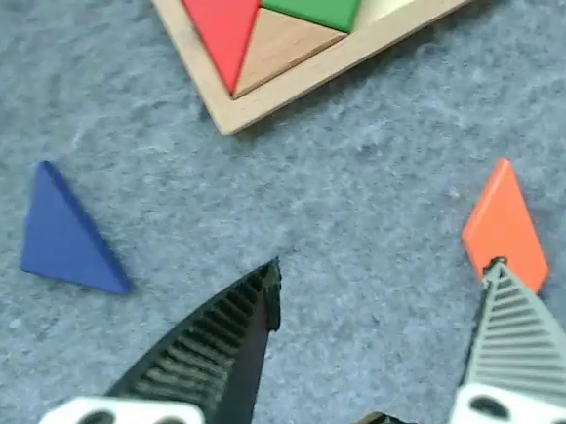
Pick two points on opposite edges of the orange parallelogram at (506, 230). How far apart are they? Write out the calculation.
True span ≈ 2.7 cm
Endpoints: (465, 245), (532, 221)
Span in pixels = sqrt((532 - 465)^2 + (245 - 221)^2) = 71 px
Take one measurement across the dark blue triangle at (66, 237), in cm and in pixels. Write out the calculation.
True span ≈ 3.4 cm
Endpoints: (22, 268), (92, 221)
Span in pixels = sqrt((92 - 22)^2 + (268 - 221)^2) = 84 px
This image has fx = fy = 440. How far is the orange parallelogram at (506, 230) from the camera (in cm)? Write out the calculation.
Depth = focal length * true span / span in pixels = 440 * 2.7 / 71 = 16.7 cm
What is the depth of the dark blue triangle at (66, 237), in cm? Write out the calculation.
Depth = focal length * true span / span in pixels = 440 * 3.4 / 84 = 17.8 cm
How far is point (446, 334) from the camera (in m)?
0.186
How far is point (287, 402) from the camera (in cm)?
19.6
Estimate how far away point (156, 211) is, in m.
0.187
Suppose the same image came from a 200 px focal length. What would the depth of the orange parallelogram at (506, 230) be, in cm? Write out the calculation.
Depth = focal length * true span / span in pixels = 200 * 2.7 / 71 = 7.6 cm
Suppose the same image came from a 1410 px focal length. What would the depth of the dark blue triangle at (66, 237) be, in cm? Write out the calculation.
Depth = focal length * true span / span in pixels = 1410 * 3.4 / 84 = 57.1 cm
